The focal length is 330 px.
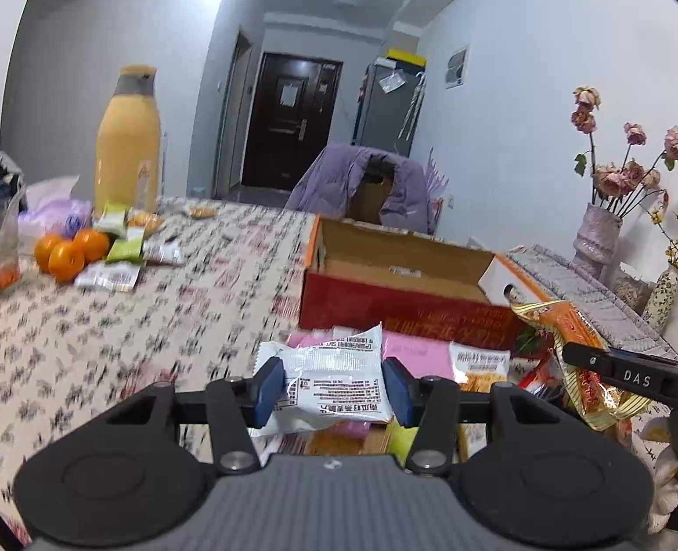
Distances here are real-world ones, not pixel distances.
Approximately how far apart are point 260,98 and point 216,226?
446.2 cm

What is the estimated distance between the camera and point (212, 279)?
1.333 feet

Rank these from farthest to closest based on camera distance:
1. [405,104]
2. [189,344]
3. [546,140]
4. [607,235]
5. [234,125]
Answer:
[234,125]
[405,104]
[546,140]
[607,235]
[189,344]

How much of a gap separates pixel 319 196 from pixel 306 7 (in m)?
3.719

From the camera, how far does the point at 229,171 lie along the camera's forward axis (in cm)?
399.5

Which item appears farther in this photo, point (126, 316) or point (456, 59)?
point (456, 59)

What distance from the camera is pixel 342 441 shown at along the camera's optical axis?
0.192 meters

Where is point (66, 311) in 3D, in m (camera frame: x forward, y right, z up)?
(0.267, -0.298, -0.037)

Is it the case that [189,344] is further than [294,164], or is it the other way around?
[294,164]

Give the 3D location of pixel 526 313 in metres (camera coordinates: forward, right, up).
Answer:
(0.283, 0.183, -0.036)

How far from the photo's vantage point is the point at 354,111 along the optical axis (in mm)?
4395

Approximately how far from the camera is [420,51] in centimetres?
295.6

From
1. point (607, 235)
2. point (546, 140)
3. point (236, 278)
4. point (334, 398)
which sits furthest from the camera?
point (546, 140)

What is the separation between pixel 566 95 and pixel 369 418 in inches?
58.07

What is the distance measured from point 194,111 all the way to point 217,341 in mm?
2701

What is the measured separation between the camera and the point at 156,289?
352 mm

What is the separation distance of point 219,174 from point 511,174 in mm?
3228

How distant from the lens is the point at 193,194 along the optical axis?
2.786m

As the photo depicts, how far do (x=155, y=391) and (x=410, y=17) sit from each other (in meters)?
4.022

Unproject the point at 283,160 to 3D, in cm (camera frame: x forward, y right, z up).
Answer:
(460.5, -81.3, 170.0)

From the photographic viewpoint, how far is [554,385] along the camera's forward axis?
0.852 ft

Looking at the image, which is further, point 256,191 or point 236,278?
point 256,191

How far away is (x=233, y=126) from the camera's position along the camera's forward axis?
3.619 meters
